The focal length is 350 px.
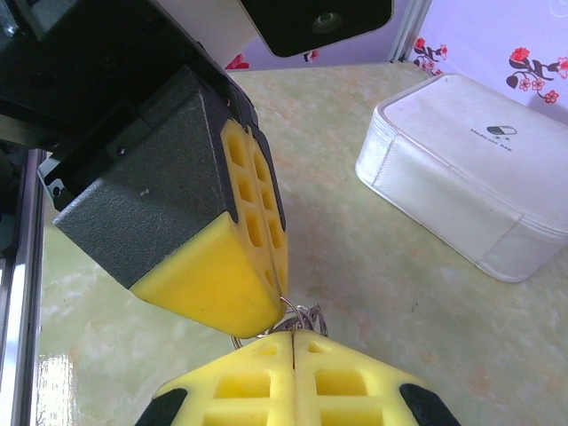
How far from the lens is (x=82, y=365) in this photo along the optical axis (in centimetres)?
27.4

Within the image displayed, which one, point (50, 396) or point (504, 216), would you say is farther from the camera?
point (504, 216)

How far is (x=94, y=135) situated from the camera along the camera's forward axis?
0.343 ft

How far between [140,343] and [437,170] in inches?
13.39

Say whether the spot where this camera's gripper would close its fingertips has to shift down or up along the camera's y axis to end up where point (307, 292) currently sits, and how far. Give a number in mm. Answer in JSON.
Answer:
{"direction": "down", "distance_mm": 42}

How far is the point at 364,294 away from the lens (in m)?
0.35

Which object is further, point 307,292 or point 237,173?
point 307,292

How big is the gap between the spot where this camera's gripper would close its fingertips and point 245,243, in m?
0.03

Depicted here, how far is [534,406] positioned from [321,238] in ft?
0.81

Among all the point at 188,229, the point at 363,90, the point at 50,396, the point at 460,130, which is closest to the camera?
the point at 188,229

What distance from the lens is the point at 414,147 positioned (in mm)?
389

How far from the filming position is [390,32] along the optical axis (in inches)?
31.13

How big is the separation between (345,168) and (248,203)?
1.316 ft

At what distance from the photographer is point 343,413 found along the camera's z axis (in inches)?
2.31

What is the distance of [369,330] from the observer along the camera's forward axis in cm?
32.8

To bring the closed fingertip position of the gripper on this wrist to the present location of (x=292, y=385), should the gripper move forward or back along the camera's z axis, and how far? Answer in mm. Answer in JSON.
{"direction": "back", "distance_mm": 28}

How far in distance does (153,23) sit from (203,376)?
83 millimetres

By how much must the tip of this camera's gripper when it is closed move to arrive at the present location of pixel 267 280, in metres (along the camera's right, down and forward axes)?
(-0.007, -0.018, 0.006)

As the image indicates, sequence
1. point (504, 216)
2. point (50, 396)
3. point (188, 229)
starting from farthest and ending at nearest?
point (504, 216), point (50, 396), point (188, 229)

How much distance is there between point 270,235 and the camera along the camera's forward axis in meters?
0.11

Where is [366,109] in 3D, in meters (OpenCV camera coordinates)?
(0.138, -0.181, 0.599)

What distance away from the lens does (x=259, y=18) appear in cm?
10.3

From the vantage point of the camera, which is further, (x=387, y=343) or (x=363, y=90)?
(x=363, y=90)

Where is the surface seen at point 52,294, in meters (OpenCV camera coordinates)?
(-0.211, 0.073, 0.309)

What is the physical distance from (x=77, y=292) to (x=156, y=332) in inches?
3.35

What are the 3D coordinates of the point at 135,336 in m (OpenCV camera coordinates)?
(-0.130, 0.106, 0.295)

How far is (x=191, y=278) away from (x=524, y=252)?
376 mm
